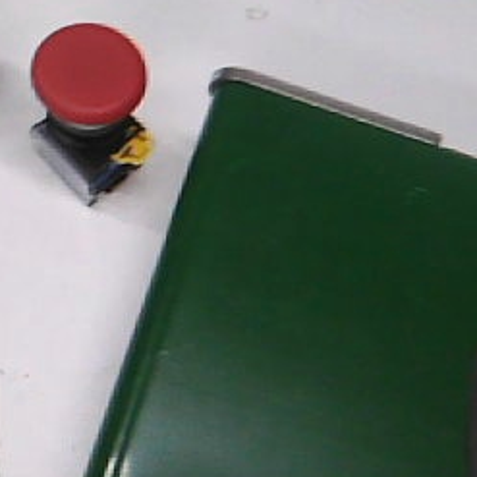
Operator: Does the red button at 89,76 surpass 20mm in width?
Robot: Yep.
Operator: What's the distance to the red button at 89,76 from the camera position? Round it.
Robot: About 31cm.
